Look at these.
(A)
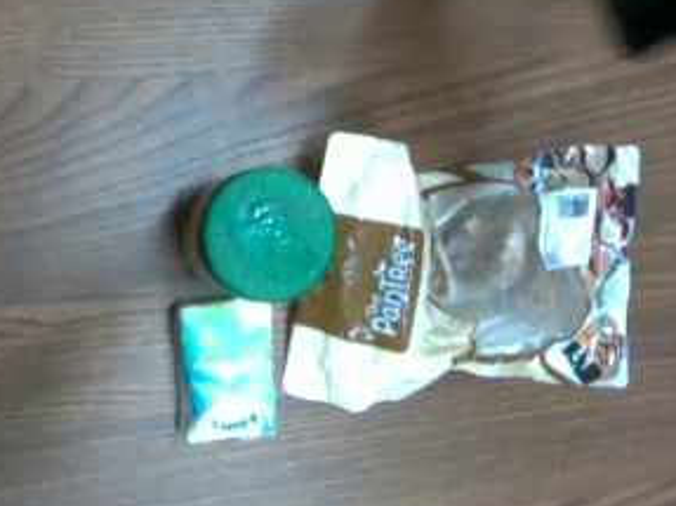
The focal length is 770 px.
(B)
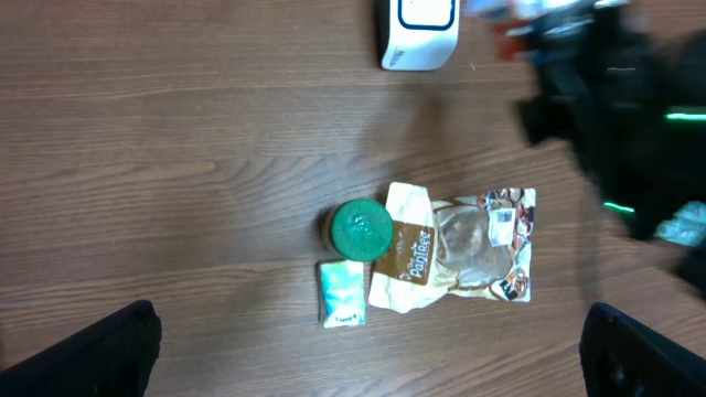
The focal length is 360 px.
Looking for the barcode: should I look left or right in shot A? right
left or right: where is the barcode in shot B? right
